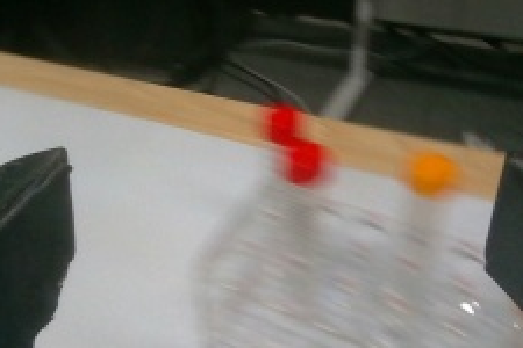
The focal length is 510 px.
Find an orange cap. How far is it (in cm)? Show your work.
Position in the image: (433, 168)
Endpoints: (410, 175), (456, 175)
Span in pixels = 456 - 410 = 46 px
Actual span ~ 1.9 cm
Depth = focal length * actual span / span in pixels = 510 * 1.9 / 46 = 21.1 cm
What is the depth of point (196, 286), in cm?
31.9
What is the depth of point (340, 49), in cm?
205.6
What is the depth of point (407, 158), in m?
0.450
